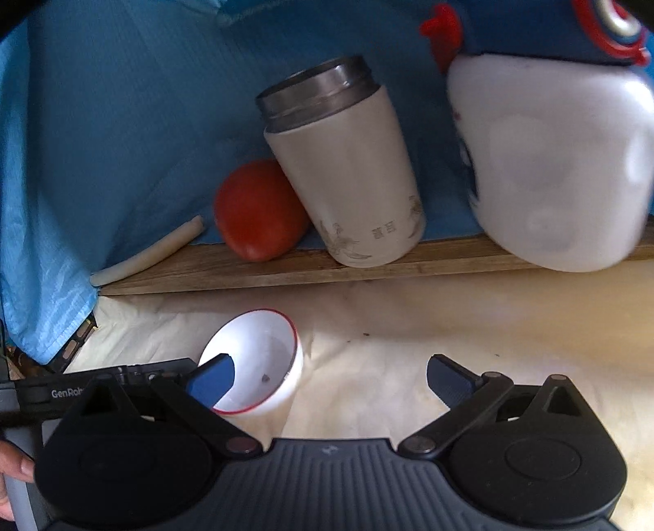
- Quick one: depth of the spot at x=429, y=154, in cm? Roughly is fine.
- 17 cm.
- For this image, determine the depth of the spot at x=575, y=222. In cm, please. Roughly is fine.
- 9 cm.
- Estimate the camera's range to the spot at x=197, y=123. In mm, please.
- 200 mm.
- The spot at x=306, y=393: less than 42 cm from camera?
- Yes.
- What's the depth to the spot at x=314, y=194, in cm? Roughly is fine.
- 15 cm.
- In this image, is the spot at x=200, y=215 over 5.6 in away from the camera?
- Yes.
